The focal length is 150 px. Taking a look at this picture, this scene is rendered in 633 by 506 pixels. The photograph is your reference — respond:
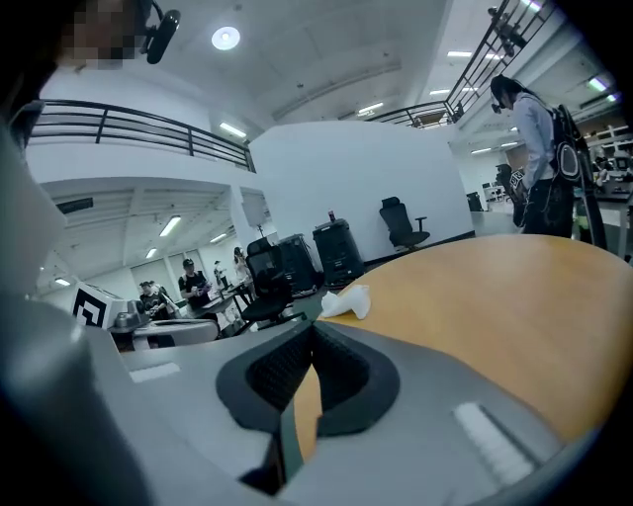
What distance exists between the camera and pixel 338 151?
7.842ft

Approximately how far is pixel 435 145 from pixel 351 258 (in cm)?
249.9

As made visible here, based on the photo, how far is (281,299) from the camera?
4.776 feet

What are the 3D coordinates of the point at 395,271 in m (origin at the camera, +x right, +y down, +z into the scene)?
(0.324, 0.094, 0.572)

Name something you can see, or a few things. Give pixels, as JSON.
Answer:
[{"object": "person", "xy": [534, 127]}]

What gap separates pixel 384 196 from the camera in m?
2.34

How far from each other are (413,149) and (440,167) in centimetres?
55.8

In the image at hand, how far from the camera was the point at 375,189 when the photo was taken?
92.91 inches

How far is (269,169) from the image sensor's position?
2859 millimetres

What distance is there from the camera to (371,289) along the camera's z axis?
52.0 cm

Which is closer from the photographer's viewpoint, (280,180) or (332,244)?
(332,244)

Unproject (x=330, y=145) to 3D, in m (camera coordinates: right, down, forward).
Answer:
(0.259, -1.871, 2.403)

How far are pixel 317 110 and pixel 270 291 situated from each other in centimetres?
631.7

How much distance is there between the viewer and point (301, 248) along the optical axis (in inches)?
94.86

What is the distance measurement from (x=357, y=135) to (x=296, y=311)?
9.970ft

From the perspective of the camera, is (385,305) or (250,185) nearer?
(385,305)

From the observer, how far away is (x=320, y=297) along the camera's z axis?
82.49 inches

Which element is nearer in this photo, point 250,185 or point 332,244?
point 332,244
